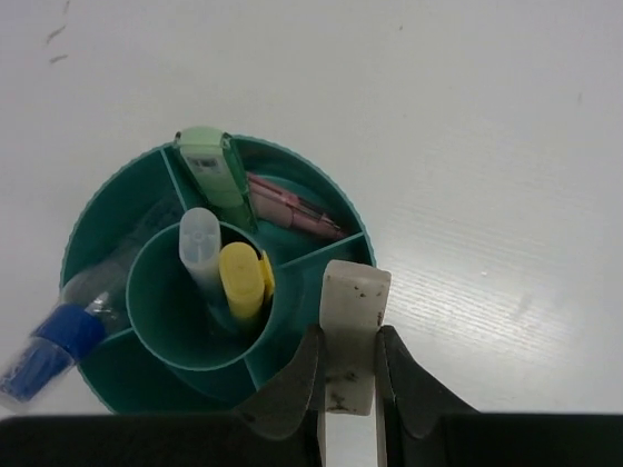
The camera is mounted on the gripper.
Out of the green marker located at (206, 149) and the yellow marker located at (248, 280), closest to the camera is the yellow marker.
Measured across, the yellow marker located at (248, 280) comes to 0.019 metres.
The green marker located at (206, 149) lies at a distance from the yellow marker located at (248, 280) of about 0.071 metres.
